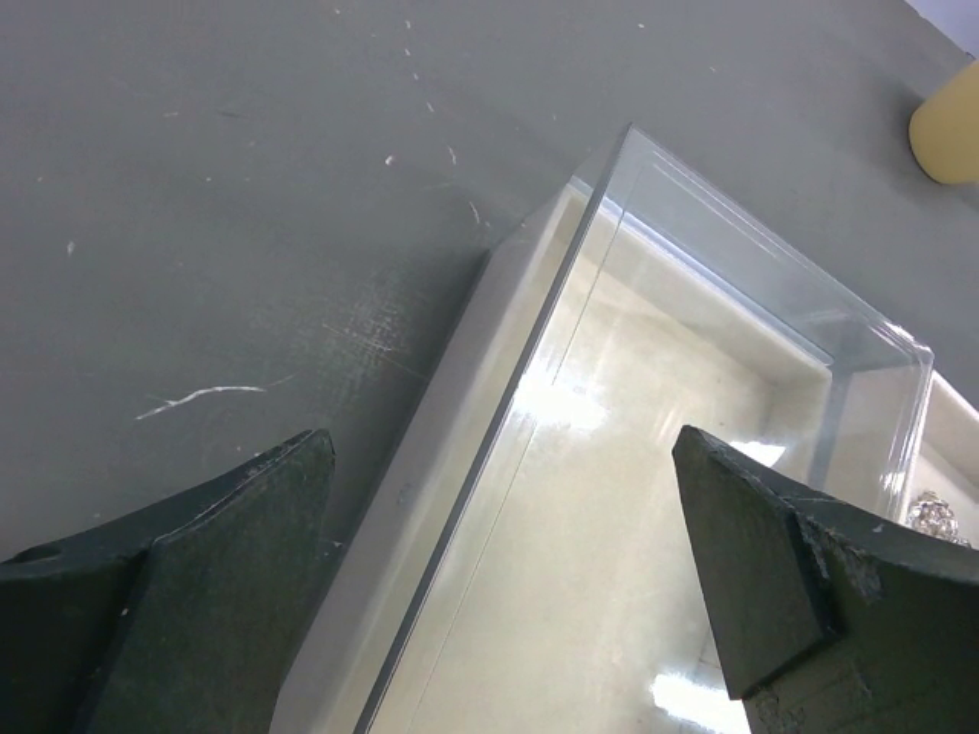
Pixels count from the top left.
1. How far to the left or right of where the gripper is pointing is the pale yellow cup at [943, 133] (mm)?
Maybe 286 millimetres to the right.
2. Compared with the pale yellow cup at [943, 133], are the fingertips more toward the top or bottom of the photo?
The fingertips are closer to the bottom edge than the pale yellow cup at [943, 133].
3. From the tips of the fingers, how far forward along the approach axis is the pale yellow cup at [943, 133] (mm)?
285 millimetres ahead.
